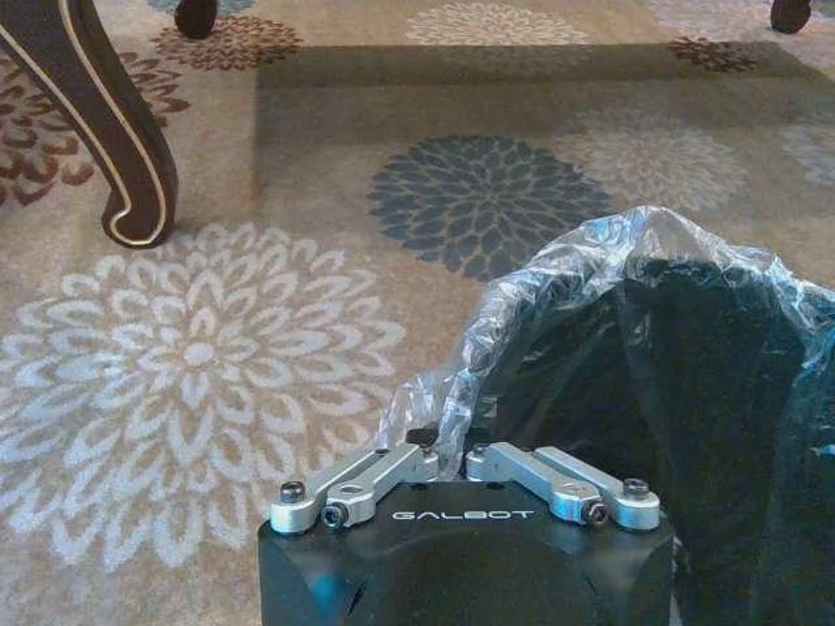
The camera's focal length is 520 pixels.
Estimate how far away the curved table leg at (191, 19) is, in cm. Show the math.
Actual size ≈ 8.0 cm
Edges: (175, 19), (214, 19)
Size in the image = 214 − 175 = 39 px
Depth = focal length × actual size ÷ size in the image = 520 × 8.0 ÷ 39 = 106.7 cm
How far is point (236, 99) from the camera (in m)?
0.942
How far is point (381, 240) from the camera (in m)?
0.712
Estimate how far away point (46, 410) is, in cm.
50.9
